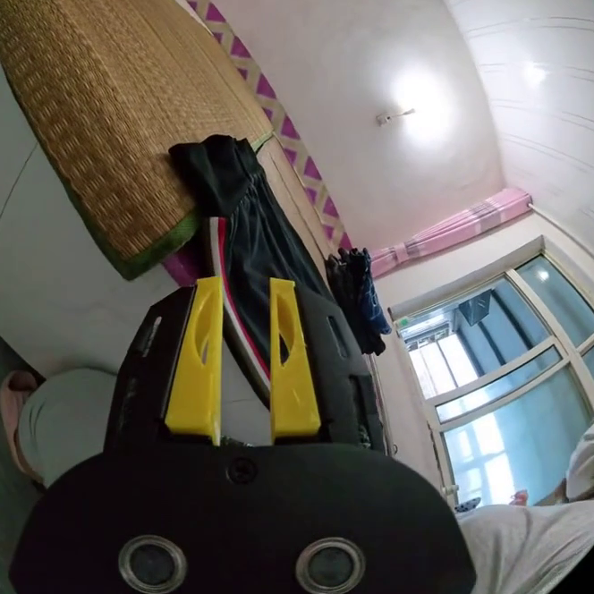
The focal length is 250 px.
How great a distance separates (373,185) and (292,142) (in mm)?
911

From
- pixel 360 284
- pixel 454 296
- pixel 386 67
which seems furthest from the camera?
pixel 454 296

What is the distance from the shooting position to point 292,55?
149.5 centimetres

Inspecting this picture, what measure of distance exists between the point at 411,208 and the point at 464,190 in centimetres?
72.3

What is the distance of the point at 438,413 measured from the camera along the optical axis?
1.691 meters

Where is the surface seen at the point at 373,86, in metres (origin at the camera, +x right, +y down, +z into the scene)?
(0.757, -1.785, 1.688)

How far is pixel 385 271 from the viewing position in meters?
2.606

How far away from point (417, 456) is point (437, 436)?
0.228 m

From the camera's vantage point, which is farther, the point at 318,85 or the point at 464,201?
the point at 464,201

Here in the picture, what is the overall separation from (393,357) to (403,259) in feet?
3.587

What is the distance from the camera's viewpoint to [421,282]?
235.6 cm

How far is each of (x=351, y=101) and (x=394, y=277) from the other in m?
1.733

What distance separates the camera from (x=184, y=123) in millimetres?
274

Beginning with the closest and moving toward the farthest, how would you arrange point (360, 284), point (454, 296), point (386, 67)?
point (360, 284), point (386, 67), point (454, 296)

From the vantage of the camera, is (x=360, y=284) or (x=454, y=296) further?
(x=454, y=296)

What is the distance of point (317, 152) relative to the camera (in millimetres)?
2110

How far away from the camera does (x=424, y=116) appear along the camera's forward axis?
1.861 meters

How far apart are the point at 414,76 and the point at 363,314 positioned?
2212 millimetres

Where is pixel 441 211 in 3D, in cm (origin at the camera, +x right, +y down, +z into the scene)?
(166.1, -90.9, 252.9)

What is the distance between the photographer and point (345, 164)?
2197 millimetres

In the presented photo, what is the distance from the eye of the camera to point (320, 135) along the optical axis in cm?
200.4

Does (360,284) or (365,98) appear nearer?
(360,284)

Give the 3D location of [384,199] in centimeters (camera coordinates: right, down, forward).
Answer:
(93.2, -97.7, 244.6)
